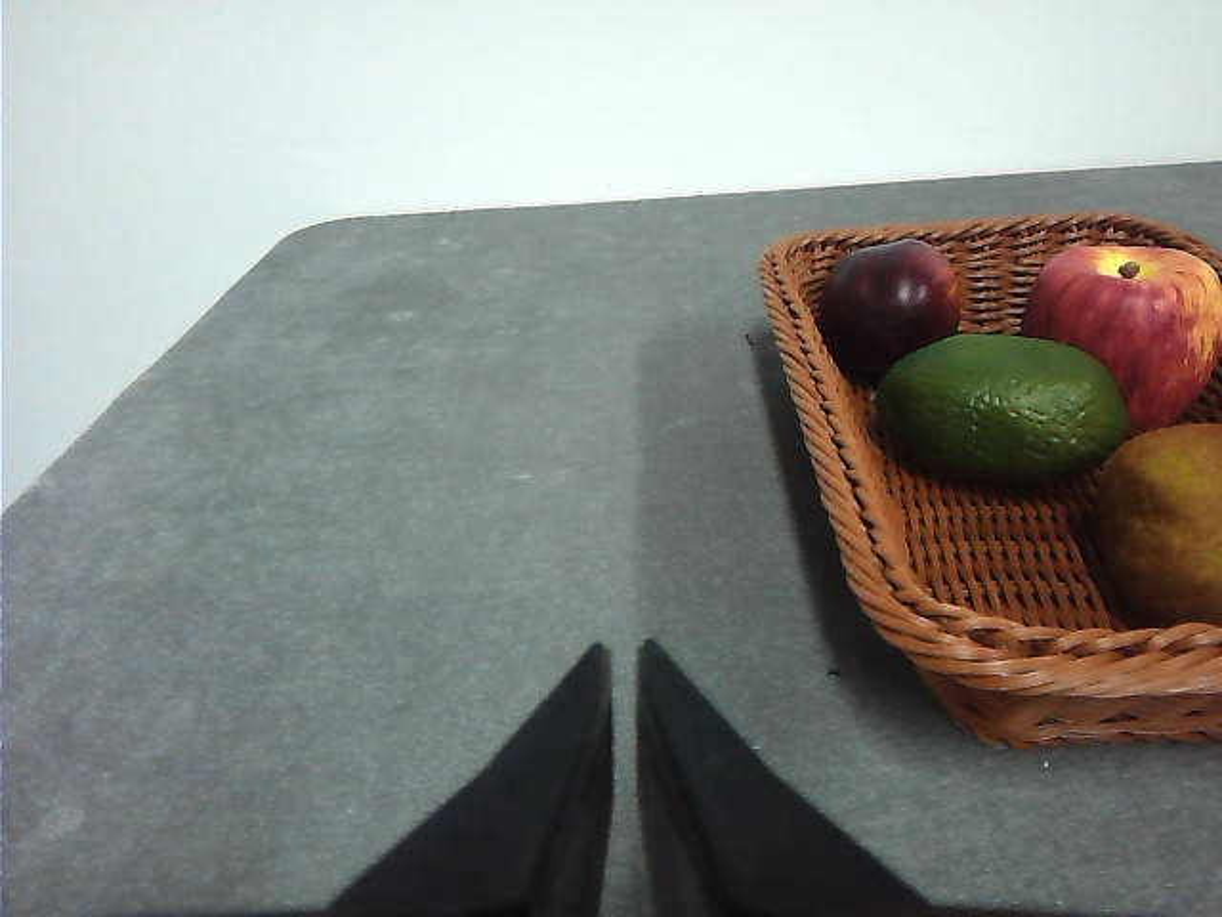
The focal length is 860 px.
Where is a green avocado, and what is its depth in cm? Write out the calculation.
Location: (986, 409)
Endpoints: (997, 484), (1007, 337)
Size in the image = √((1007 - 997)² + (484 - 337)²) = 147 px
Actual size ≈ 5.3 cm
Distance = focal length × actual size / size in the image = 860 × 5.3 / 147 = 31.0 cm
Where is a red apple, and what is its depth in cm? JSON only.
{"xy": [1138, 306], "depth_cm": 31.4}
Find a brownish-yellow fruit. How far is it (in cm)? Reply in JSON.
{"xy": [1159, 488], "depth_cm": 24.8}
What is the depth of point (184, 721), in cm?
27.0
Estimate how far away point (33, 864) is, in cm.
23.1
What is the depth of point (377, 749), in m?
0.26
